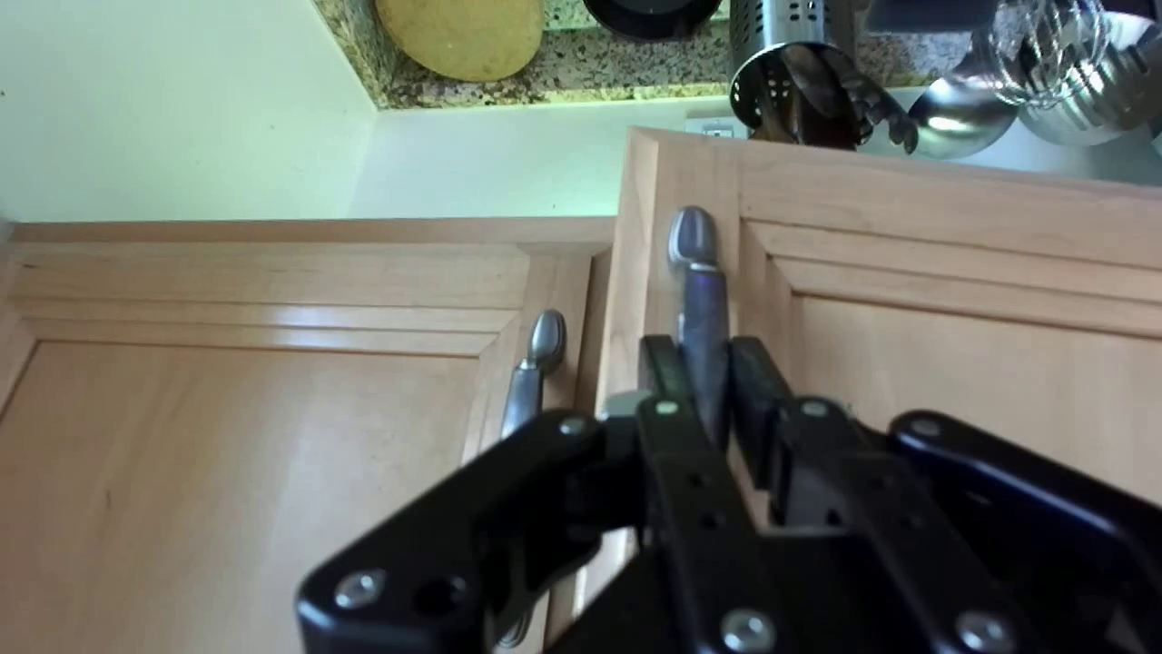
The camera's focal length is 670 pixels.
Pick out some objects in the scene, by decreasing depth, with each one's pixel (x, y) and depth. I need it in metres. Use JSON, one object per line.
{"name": "round wooden board", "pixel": [465, 40], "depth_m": 0.733}
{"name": "white electrical outlet", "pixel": [722, 126], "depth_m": 0.722}
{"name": "dark kitchen utensil", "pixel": [815, 81], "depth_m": 0.553}
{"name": "metal ladle", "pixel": [960, 114], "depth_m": 0.541}
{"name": "metal whisk", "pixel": [1036, 45], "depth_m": 0.524}
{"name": "dark kitchen utensil", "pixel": [871, 104], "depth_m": 0.514}
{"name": "wooden cabinet door", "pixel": [195, 419], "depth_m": 0.301}
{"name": "wooden cabinet door", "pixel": [1025, 309], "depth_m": 0.201}

